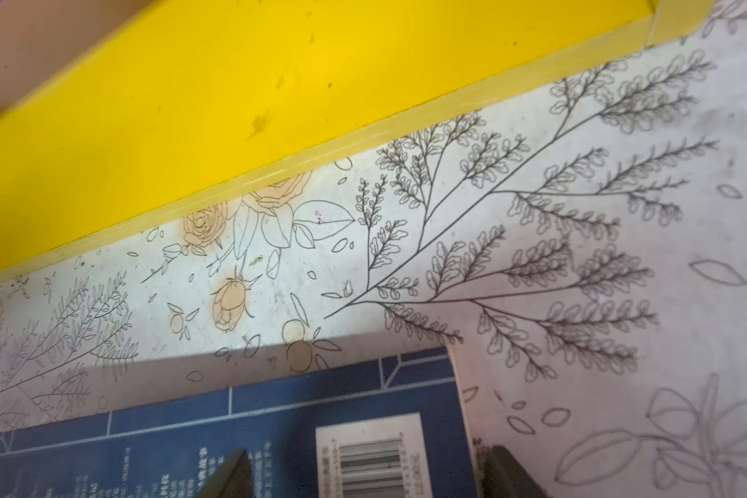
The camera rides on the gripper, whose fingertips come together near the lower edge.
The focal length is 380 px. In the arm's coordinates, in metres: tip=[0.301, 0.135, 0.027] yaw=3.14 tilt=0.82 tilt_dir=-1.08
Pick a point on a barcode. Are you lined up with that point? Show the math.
Barcode: at (372, 472)
Going straight down, the gripper lands at: (365, 472)
Gap right in the picture ≈ 0.001 m
Gap up in the picture ≈ 0.000 m
Picture right, in the arm's axes = (cos(yaw), sin(yaw)) = (cos(3.14), sin(3.14)) = (-1.000, 0.002)
Picture up, in the arm's axes = (-sin(yaw), cos(yaw)) = (-0.002, -1.000)
Move = gap right * picture right + gap up * picture up = 0.001 * (-1.000, 0.002) + 0.000 * (-0.002, -1.000) = (-0.001, 0.000) m
Target = tip + move = (0.301, 0.135) + (-0.001, 0.000) = (0.300, 0.135) m
Length of the move = sqrt((-0.001)^2 + 0.000^2) = 0.001 m
Lined up (within 0.02 m)? 0.001 < 0.02, so yes
